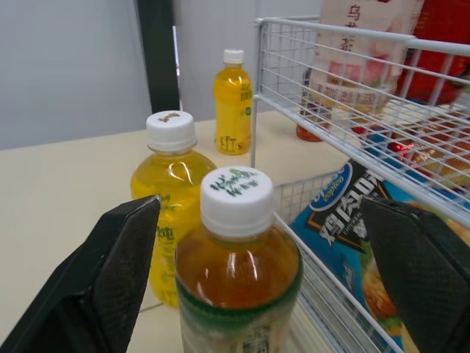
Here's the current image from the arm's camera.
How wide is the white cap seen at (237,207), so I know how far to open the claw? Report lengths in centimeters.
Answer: 2.9 centimeters
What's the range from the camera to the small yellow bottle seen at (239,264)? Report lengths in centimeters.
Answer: 12.3 centimeters
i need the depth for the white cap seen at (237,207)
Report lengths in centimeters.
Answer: 10.8 centimeters
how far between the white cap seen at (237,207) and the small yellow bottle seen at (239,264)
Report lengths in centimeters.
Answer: 3.0 centimeters
